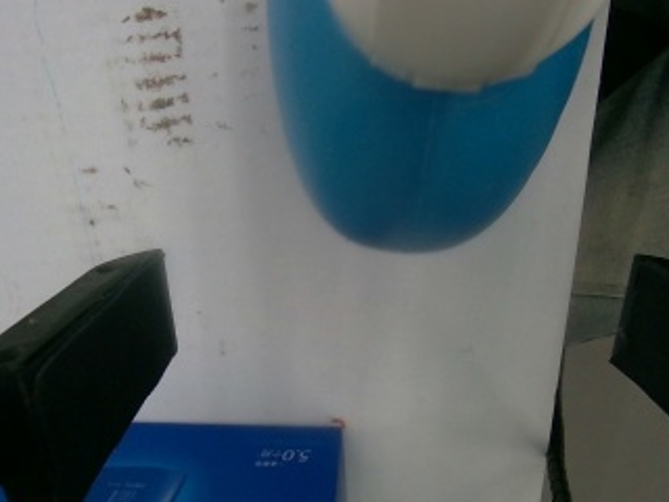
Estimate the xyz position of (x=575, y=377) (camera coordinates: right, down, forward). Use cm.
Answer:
(56.2, 29.5, 103.4)

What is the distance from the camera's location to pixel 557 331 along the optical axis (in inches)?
11.16

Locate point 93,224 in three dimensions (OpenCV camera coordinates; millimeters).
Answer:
(-148, -16, 282)

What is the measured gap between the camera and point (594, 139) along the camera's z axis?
389 millimetres

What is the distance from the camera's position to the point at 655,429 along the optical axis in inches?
42.40

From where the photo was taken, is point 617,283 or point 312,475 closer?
point 312,475

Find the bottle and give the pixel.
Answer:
(427,157)

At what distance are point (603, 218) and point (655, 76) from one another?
0.133 meters

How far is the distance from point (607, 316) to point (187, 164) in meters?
0.364

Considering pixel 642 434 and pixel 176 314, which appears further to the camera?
pixel 642 434

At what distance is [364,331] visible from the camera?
0.292 metres

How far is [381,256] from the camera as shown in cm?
27.6

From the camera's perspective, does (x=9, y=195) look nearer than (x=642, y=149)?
Yes

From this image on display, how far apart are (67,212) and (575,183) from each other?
303mm

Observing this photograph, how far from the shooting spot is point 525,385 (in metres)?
0.297

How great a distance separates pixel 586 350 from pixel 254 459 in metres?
0.954

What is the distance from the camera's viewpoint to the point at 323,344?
0.974ft

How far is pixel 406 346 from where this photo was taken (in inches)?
11.55
